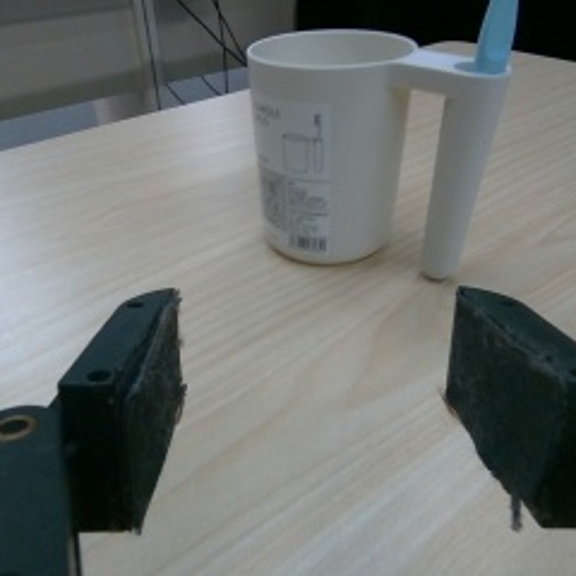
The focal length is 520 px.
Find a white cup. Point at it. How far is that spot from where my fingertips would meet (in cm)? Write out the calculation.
Where the fingertips would meet: pixel (320, 322), depth ≈ 11.4 cm
White cup: pixel (334, 78), depth ≈ 20.5 cm
Ahead = object depth - fingertip depth = 20.5 - 11.4 = 9.1 cm
Right of the fingertips ≈ 1.3 cm
Down from the fingertips ≈ -9.0 cm
Total distance = √(ahead² + right² + down²) = √(9.1² + 1.3² + (-9.0)²) = 12.9 cm
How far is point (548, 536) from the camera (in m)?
0.153
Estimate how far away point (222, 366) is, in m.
0.211
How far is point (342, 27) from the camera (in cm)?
144.8
